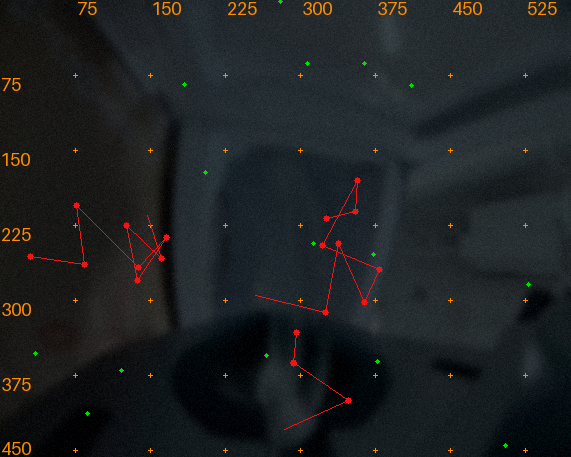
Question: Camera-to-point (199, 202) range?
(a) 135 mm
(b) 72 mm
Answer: (a) 135 mm

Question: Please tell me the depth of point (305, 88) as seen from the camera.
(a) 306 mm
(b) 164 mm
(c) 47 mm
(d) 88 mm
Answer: (d) 88 mm

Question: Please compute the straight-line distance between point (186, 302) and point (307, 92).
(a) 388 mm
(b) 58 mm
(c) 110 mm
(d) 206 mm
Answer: (d) 206 mm

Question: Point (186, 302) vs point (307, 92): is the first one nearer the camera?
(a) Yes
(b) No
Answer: (b) No

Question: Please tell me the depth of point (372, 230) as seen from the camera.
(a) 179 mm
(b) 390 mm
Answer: (a) 179 mm

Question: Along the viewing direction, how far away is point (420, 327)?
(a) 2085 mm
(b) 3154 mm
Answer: (a) 2085 mm

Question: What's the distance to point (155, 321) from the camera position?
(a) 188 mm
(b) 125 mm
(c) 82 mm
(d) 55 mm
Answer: (b) 125 mm

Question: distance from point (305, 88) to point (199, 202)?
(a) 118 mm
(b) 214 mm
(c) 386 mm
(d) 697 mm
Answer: (a) 118 mm

